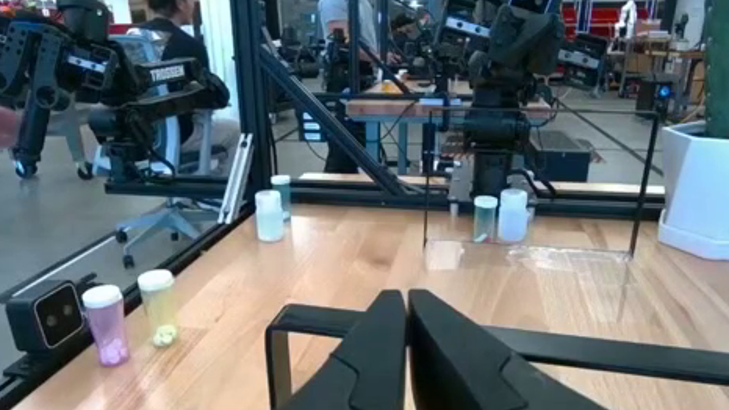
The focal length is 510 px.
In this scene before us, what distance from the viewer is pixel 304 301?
0.501 m

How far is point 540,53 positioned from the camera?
0.530m

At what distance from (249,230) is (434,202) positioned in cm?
27.9

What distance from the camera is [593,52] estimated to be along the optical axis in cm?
56.0

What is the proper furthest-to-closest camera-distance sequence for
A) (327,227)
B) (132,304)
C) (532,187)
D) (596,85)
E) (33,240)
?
(33,240) > (532,187) > (327,227) > (596,85) > (132,304)

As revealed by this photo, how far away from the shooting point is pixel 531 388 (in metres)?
0.064

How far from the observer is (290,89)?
0.798 metres

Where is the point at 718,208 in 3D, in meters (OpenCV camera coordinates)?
(0.399, 0.004, 0.563)

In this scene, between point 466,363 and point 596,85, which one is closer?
point 466,363

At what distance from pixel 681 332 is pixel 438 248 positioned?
272 millimetres

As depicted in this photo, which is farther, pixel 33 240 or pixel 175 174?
pixel 33 240

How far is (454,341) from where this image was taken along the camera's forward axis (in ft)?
0.264

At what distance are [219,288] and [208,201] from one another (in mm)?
366

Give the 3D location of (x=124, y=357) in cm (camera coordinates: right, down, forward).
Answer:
(-19.7, 12.5, 41.0)

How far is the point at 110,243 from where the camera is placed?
2.863 metres

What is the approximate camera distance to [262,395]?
363 millimetres

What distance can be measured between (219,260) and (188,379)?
0.233 metres

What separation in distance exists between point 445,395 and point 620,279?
50.9cm

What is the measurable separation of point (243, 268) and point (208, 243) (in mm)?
102

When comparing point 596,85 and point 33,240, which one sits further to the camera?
point 33,240

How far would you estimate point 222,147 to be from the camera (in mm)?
913

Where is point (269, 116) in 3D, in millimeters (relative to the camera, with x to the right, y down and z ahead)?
(-149, -139, 808)

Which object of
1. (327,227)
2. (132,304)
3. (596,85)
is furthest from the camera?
(327,227)
